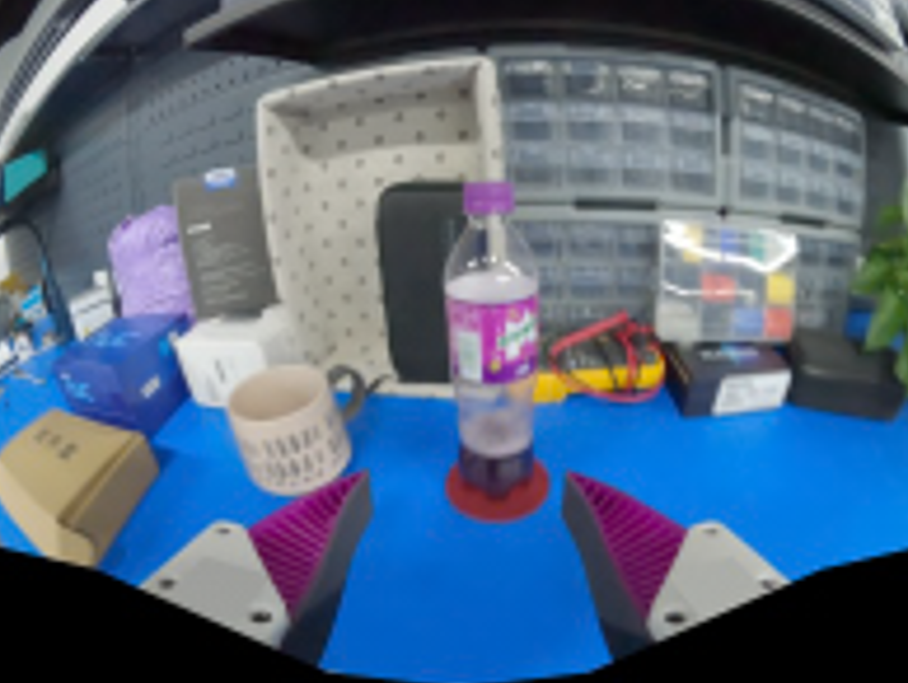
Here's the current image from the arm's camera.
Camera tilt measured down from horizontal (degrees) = 27
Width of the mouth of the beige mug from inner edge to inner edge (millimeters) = 88
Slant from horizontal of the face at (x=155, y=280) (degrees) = 83
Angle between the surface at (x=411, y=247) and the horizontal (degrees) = 89
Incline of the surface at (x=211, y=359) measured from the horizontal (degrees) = 88
